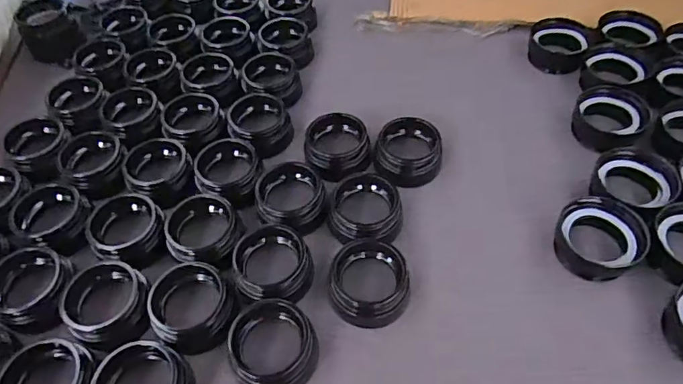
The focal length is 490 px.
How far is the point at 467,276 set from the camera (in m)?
0.417

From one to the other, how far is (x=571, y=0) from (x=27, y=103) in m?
0.703

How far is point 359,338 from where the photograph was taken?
1.267 ft

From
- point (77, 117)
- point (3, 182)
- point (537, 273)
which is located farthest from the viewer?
point (77, 117)

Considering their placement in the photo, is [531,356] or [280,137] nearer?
[531,356]

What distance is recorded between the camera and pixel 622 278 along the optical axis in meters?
0.407

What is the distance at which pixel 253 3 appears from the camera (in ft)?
2.111

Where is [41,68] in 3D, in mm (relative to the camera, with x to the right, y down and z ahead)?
(-374, -153, 611)

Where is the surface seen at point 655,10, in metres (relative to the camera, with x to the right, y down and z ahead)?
(0.397, -0.229, 0.619)

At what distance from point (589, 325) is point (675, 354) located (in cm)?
6.3

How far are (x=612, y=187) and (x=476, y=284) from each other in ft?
0.612

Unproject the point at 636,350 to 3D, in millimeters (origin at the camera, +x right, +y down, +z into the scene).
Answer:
(223, 119, 371)

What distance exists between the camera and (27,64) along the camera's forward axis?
61.0cm

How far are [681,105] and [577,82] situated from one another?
0.349 feet

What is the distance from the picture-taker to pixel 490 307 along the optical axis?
1.303 ft

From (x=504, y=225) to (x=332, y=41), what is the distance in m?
0.326

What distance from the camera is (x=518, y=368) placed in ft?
1.204

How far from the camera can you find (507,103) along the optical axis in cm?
54.5

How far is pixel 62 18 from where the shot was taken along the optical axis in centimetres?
60.5

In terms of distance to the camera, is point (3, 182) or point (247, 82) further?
point (247, 82)

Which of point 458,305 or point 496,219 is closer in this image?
point 458,305

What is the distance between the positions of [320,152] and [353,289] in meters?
0.154

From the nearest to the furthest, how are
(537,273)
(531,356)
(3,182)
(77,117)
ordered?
(531,356), (537,273), (3,182), (77,117)
